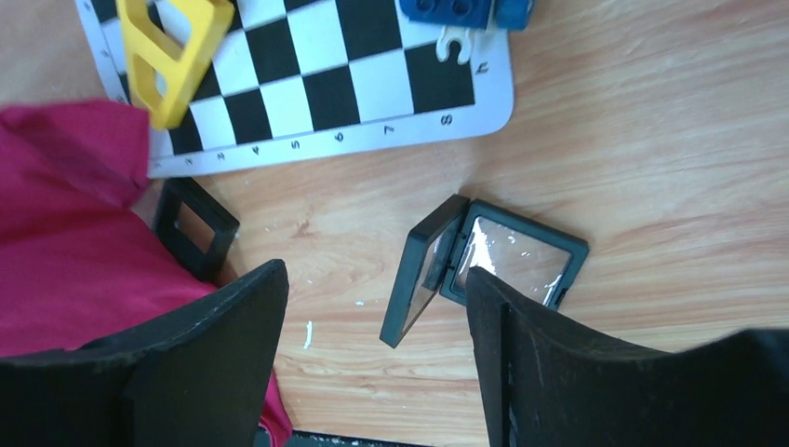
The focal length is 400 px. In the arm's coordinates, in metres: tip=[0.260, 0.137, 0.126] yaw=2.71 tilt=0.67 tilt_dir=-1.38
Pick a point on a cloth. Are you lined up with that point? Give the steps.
Cloth: pixel (91, 275)
Where the gripper would land if it went straight down: (416, 231)
Gap right in the picture ≈ -0.255 m
Gap up in the picture ≈ -0.069 m
Picture right, in the arm's axes = (cos(yaw), sin(yaw)) = (cos(2.71), sin(2.71)) = (-0.908, 0.418)
Picture up, in the arm's axes = (-sin(yaw), cos(yaw)) = (-0.418, -0.908)
Move = gap right × picture right + gap up × picture up = -0.255 × (-0.908, 0.418) + (-0.069) × (-0.418, -0.908) = (0.260, -0.044) m
Goal = tip + move = (0.260, 0.137) + (0.260, -0.044) = (0.520, 0.093) m
Distance to move = √(0.260² + (-0.044)²) = 0.264 m
Lined up (within 0.02 m)? 0.264 ≥ 0.02, so no
